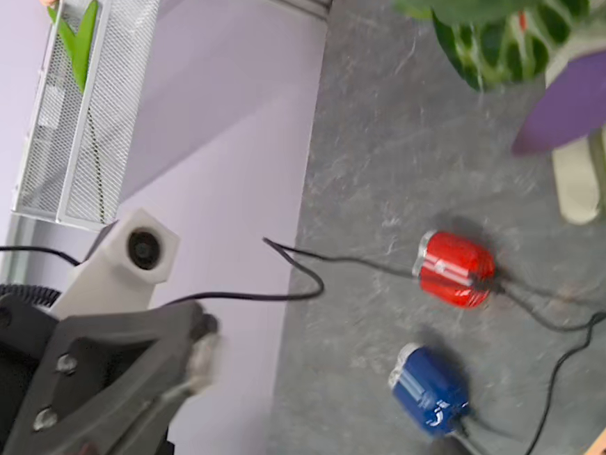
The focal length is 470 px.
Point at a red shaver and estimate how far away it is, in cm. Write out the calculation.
Position in the image: (456, 267)
Edges: (417, 259), (492, 281)
Apparent size = √((492 − 417)² + (281 − 259)²) = 78 px
Real size ≈ 6.6 cm
Distance = focal length × real size ÷ apparent size = 470 × 6.6 ÷ 78 = 39.8 cm
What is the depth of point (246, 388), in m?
0.753
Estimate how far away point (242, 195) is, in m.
0.750
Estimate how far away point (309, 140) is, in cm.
79.8
